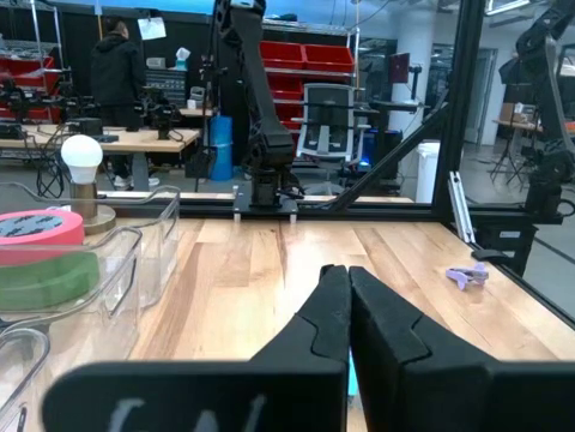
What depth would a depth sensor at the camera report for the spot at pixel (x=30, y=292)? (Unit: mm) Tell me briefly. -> Approximately 446mm.
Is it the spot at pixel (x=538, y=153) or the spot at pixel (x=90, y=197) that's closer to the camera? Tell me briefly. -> The spot at pixel (x=90, y=197) is closest.
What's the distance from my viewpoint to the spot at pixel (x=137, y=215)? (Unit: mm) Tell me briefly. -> I'd say 737mm.
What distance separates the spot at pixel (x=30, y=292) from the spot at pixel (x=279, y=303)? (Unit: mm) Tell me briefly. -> My estimate is 277mm.
